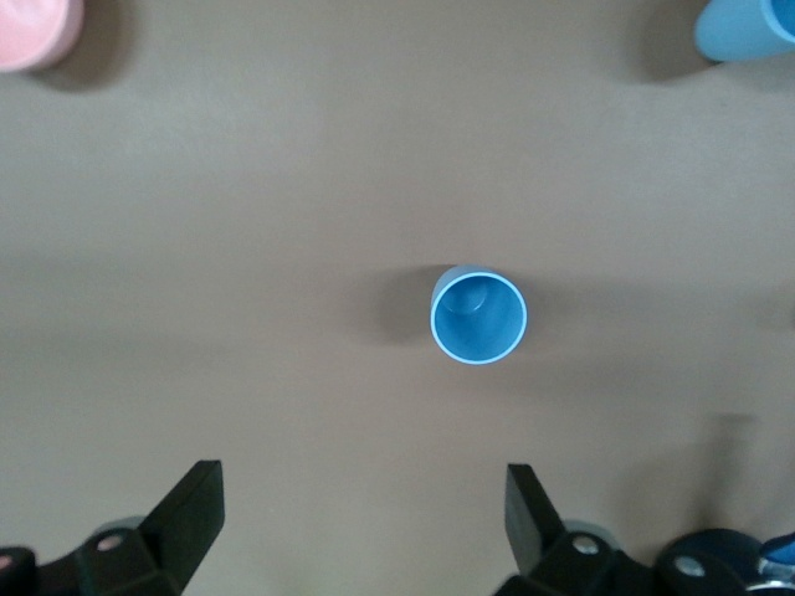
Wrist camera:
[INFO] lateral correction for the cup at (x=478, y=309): right
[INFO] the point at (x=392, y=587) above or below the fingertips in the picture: below
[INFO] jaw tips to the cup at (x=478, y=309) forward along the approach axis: 32.4 cm
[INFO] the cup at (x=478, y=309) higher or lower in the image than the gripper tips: higher
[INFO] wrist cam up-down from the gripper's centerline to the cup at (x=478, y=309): up: 1.2 cm
